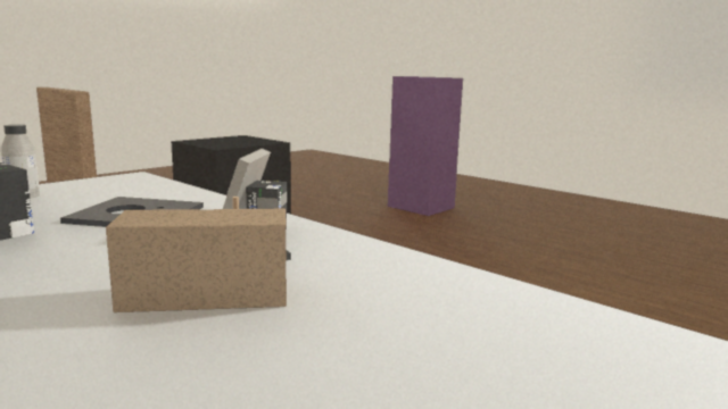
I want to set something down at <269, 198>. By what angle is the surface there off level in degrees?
90

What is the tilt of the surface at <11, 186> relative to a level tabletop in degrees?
90

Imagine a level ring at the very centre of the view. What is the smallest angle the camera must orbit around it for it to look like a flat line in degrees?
14

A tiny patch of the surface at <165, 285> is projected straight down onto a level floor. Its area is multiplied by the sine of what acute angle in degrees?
0

